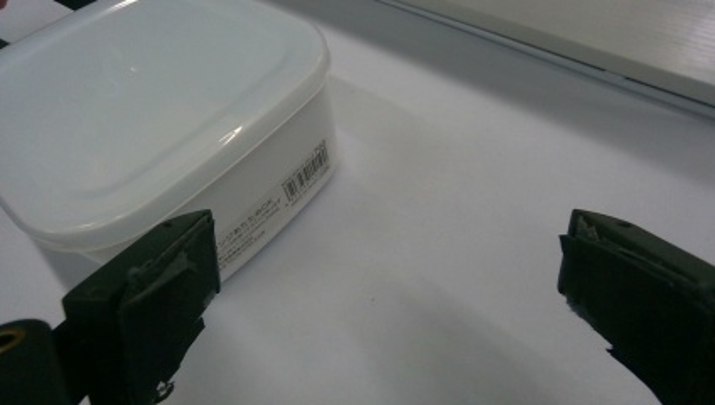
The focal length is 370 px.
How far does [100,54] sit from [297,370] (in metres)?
0.150

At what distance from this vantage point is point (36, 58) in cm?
15.2

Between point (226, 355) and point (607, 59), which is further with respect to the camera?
point (607, 59)

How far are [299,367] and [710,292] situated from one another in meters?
0.117

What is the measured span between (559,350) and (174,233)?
127 millimetres

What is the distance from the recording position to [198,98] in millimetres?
133

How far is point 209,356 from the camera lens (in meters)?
0.138

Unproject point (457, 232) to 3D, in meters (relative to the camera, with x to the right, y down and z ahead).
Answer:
(0.043, 0.012, 0.156)

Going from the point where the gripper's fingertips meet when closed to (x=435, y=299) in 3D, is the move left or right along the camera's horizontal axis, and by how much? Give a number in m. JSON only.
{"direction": "right", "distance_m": 0.022}

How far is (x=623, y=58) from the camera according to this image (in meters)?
0.184

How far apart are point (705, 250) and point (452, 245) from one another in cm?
9.4

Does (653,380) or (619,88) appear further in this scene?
(619,88)

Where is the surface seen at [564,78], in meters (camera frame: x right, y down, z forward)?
(0.115, -0.069, 0.200)

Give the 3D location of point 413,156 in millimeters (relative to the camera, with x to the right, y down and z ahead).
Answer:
(29, -24, 182)

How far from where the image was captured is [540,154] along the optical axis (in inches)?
6.84

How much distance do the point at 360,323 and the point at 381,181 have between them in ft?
0.223

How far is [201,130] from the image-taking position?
0.124m

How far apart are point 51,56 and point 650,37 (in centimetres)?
28.5

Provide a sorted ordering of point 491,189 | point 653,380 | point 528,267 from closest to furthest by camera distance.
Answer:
1. point 653,380
2. point 528,267
3. point 491,189

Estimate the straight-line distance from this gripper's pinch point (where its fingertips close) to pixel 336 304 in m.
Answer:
0.048

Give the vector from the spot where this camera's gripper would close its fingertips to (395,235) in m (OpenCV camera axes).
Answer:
(0.008, 0.006, 0.046)

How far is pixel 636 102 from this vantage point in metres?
0.185

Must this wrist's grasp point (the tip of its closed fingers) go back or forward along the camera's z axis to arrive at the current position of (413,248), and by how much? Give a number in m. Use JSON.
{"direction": "forward", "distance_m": 0.042}

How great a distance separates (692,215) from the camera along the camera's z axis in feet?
0.484

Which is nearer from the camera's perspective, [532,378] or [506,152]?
[532,378]

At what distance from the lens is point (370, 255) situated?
15.5cm

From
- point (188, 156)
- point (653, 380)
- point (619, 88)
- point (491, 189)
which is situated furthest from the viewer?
point (619, 88)
